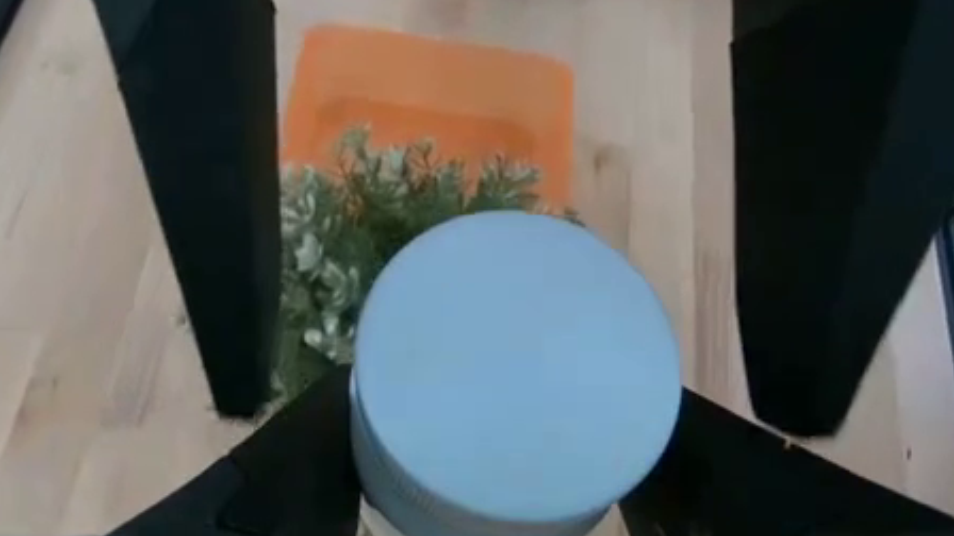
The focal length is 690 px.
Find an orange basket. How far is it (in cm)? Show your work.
Location: (471, 96)
Endpoints: (293, 90), (570, 134)
Apparent size = √((570 − 293)² + (134 − 90)²) = 280 px
Physical size ≈ 21.2 cm
Depth = focal length × physical size ÷ apparent size = 690 × 21.2 ÷ 280 = 52.2 cm
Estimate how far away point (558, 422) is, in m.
0.066
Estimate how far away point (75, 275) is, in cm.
45.5
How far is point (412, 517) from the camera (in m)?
0.076
